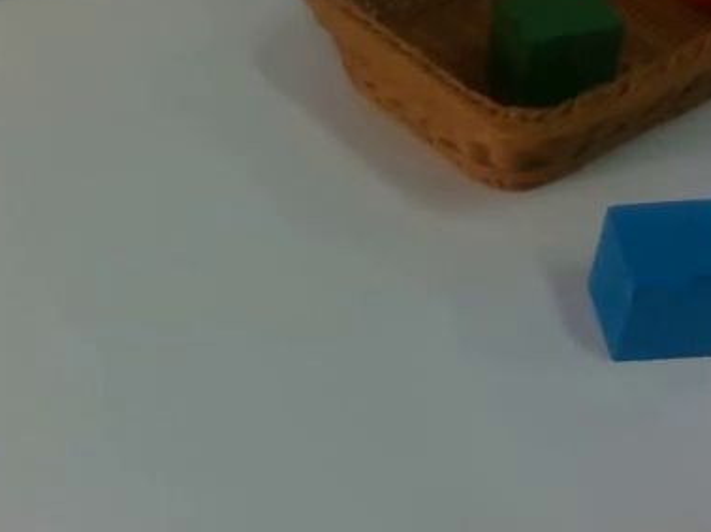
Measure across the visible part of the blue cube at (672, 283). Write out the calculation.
Actual span ≈ 6.6 cm
Edges: (668, 204), (676, 356)
Apparent span = √((676 − 668)² + (356 − 204)²) = 152 px
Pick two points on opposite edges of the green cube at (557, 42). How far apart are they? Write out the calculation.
Actual span ≈ 6.5 cm
Edges: (489, 42), (621, 42)
Apparent span = 621 − 489 = 132 px
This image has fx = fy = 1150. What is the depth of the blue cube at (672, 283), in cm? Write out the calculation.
Depth = focal length × actual span ÷ apparent span = 1150 × 6.6 ÷ 152 = 49.9 cm
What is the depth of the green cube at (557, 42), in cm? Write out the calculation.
Depth = focal length × actual span ÷ apparent span = 1150 × 6.5 ÷ 132 = 56.6 cm
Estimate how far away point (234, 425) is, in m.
0.504
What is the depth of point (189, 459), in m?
0.494
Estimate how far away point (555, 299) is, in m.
0.541
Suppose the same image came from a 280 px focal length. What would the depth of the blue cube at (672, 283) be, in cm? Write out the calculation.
Depth = focal length × actual span ÷ apparent span = 280 × 6.6 ÷ 152 = 12.2 cm
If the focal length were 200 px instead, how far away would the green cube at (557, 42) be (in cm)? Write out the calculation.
Depth = focal length × actual span ÷ apparent span = 200 × 6.5 ÷ 132 = 9.8 cm
